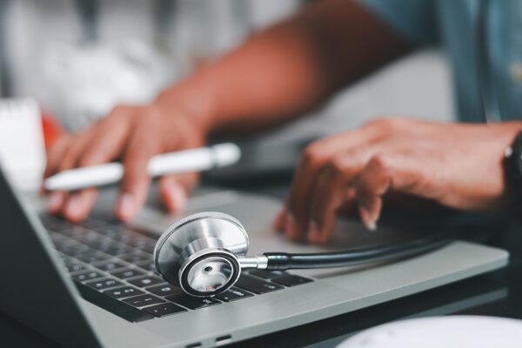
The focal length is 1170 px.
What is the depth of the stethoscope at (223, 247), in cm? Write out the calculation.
Edge pixels: (183, 290), (449, 238)
Physical size: about 14.2 cm
Size in pixels = sqrt((449 - 183)^2 + (290 - 238)^2) = 271 px
Distance from the camera = focal length * physical size / size in pixels = 1170 * 14.2 / 271 = 61.3 cm
